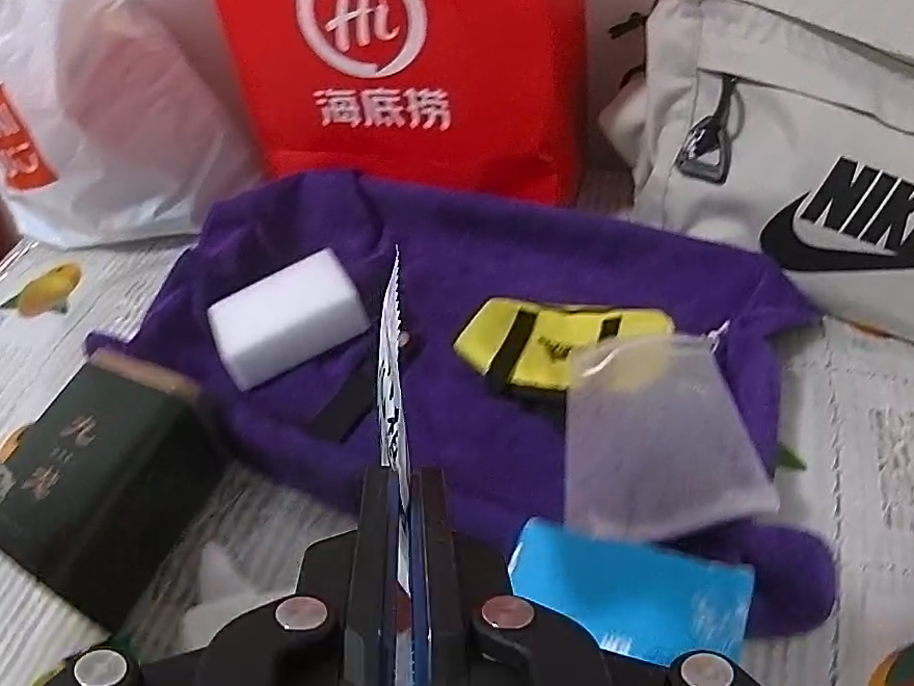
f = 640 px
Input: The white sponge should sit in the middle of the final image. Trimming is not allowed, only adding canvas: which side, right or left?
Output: Left.
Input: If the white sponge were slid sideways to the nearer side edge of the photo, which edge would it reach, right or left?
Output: Left.
